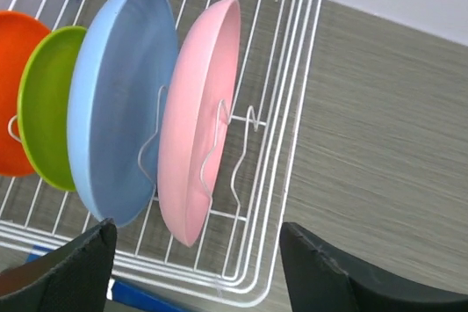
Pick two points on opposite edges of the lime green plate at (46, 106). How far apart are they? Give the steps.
Physical span ≈ 12.4 cm
Edge pixels: (43, 180), (54, 30)
Span in pixels = √((54 - 43)² + (180 - 30)²) = 150 px
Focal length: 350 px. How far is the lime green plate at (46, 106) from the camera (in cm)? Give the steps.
Depth = focal length · physical span / span in pixels = 350 · 12.4 / 150 = 28.9 cm
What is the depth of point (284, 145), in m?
0.401
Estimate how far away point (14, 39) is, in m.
0.313
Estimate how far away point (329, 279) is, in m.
0.093
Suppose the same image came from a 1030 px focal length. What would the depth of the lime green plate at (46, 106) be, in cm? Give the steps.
Depth = focal length · physical span / span in pixels = 1030 · 12.4 / 150 = 85.1 cm
